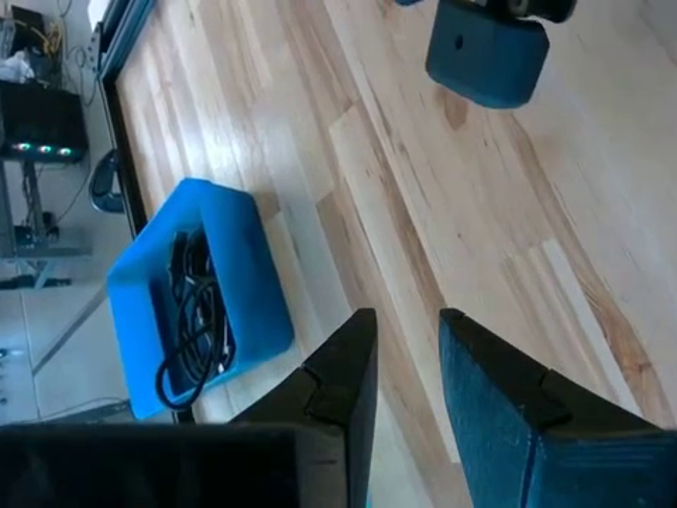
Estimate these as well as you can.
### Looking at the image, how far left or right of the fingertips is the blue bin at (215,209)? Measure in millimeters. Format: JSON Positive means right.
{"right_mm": -149}

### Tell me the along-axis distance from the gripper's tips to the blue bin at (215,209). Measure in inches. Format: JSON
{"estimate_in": 12.3}

